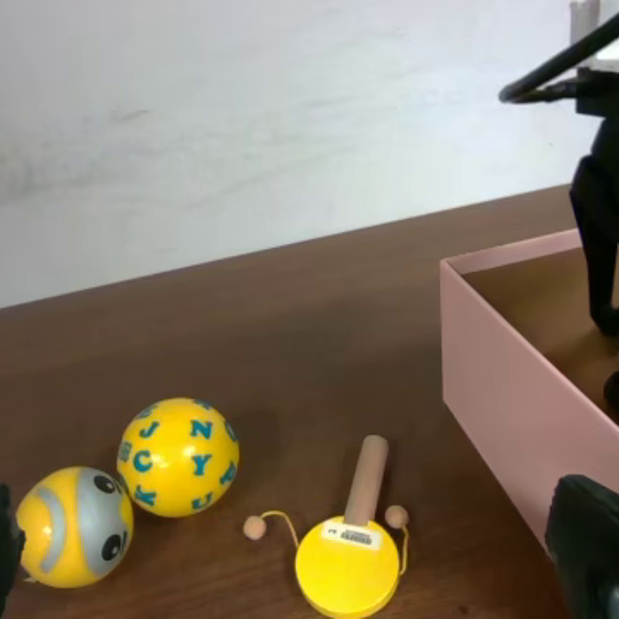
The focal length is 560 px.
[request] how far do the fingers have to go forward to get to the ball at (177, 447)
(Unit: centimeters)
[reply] 15 cm from the fingertips.
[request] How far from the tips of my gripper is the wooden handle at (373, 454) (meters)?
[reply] 0.23 m.
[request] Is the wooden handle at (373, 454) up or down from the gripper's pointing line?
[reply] It's down in the gripper's frame.
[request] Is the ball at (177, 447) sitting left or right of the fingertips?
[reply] Left!
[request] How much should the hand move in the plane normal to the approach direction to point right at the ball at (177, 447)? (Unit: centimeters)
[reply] Go 6 cm to the left and 11 cm down.
